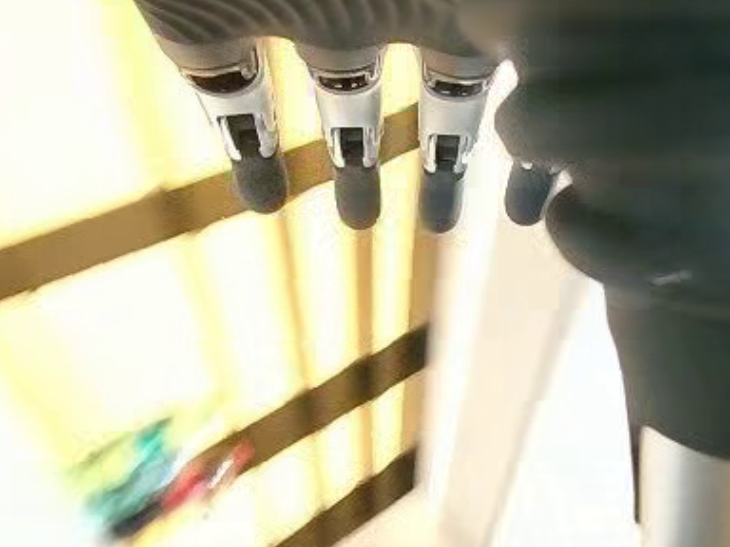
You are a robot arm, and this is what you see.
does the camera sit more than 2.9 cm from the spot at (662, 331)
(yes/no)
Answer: yes
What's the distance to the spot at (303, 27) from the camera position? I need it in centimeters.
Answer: It's roughly 9.5 cm from the lens.
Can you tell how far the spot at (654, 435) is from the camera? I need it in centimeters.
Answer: 7.4 cm from the camera.
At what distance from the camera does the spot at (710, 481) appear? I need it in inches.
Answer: I'd say 2.7 in.
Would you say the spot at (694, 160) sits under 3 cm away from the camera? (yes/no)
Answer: no
